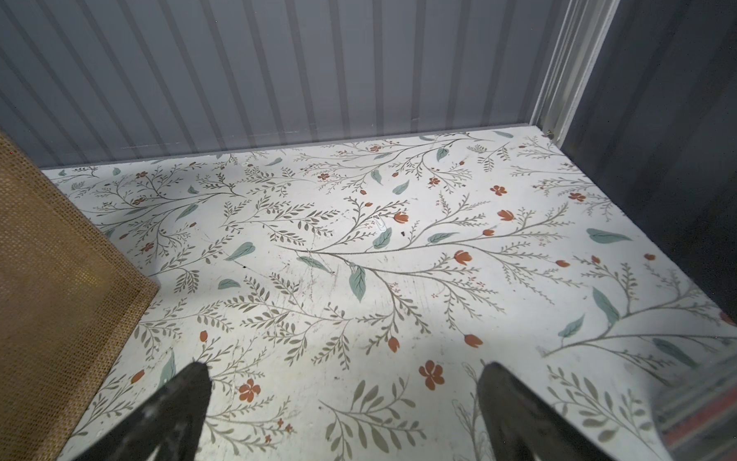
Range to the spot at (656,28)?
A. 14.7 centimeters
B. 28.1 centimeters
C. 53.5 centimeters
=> B
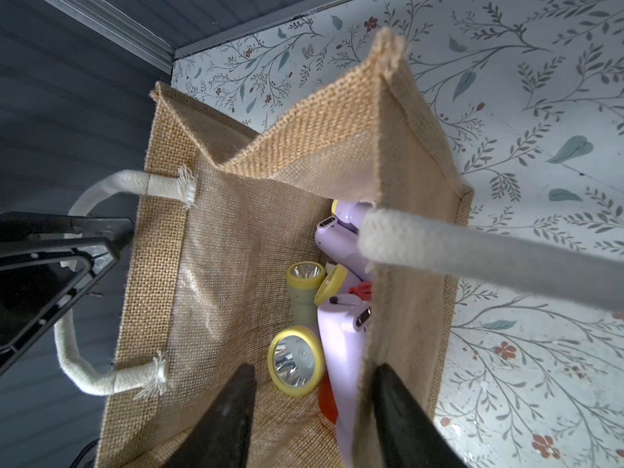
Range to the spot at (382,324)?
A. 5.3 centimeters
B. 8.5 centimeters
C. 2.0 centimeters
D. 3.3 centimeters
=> B
